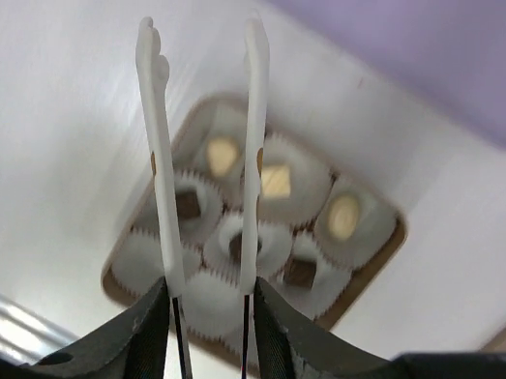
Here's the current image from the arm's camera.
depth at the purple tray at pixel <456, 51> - 28.4 centimetres.
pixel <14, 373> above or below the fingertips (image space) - Below.
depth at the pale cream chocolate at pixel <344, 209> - 31.2 centimetres.
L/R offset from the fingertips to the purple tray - 18.7 centimetres right.
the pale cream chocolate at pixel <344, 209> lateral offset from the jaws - 11.0 centimetres right.
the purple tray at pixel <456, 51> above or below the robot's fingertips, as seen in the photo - Above.
